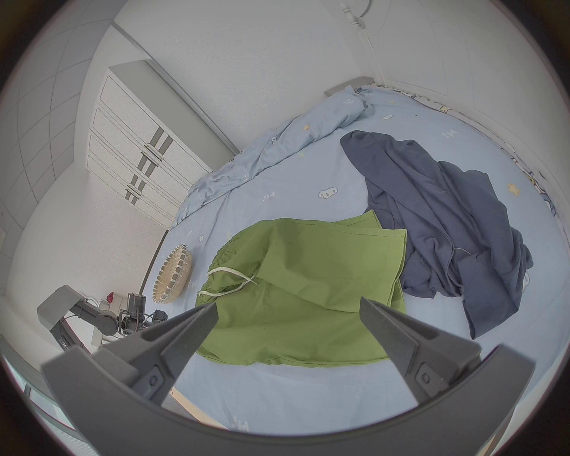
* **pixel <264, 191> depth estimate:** 22.9 inches.
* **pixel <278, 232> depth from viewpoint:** 12.3 inches.
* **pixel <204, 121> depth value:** 53.4 inches.
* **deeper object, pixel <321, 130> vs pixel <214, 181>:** Pixel <214, 181>.
